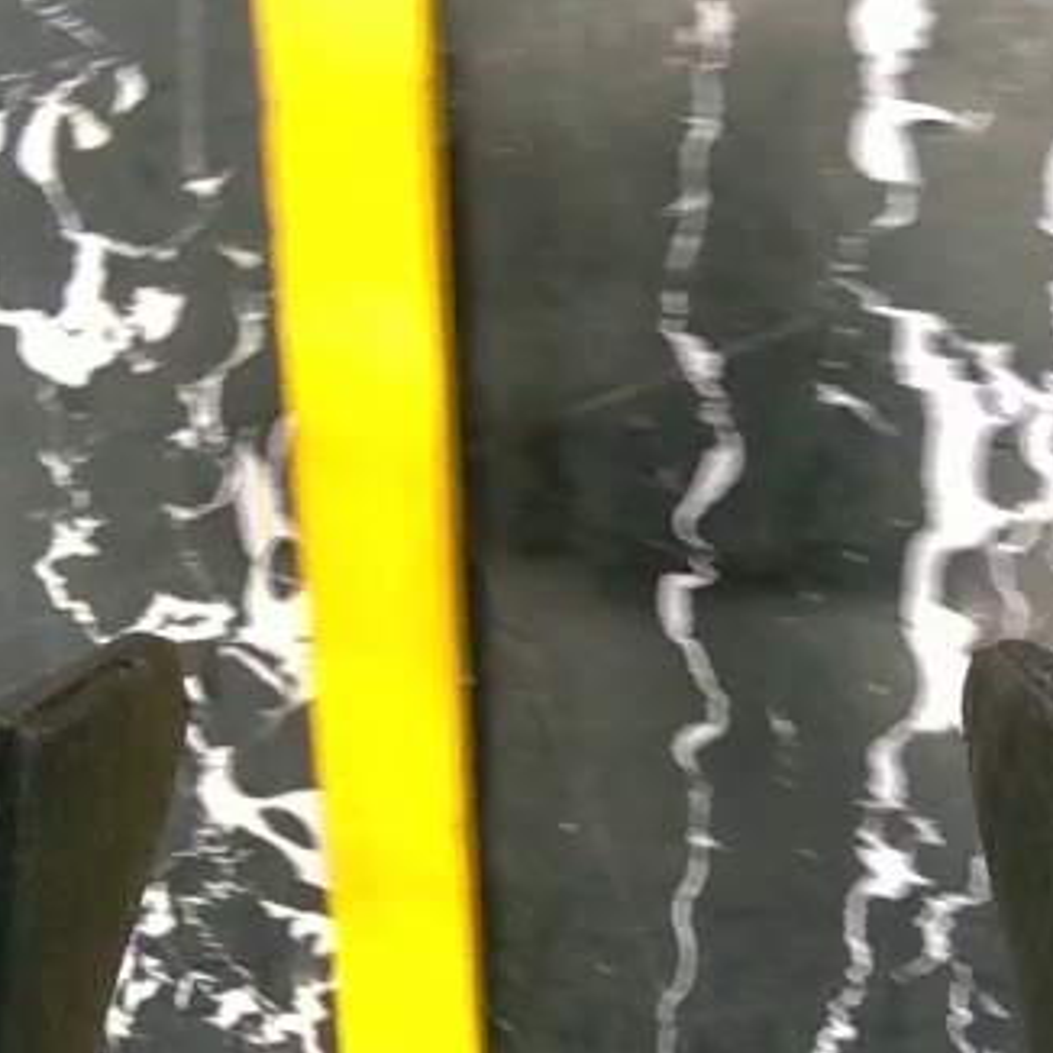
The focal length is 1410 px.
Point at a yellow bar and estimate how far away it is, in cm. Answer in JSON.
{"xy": [376, 140], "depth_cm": 17.9}
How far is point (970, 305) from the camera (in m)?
0.19
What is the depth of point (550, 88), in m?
0.19
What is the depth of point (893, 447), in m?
0.20
